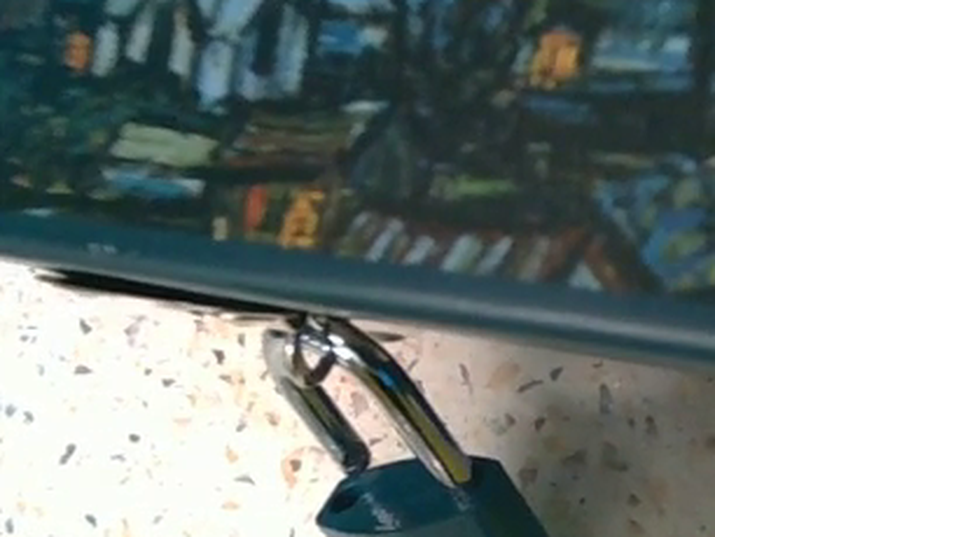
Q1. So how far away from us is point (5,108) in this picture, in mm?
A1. approximately 71 millimetres

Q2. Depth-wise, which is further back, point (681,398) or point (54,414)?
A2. point (54,414)

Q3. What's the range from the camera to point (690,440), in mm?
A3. approximately 111 millimetres

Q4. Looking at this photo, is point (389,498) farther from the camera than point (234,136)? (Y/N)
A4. Y

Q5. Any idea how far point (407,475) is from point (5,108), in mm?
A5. approximately 55 millimetres

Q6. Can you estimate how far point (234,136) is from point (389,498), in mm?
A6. approximately 55 millimetres

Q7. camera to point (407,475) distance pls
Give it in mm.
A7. approximately 101 millimetres

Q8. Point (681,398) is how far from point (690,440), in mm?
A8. approximately 5 millimetres

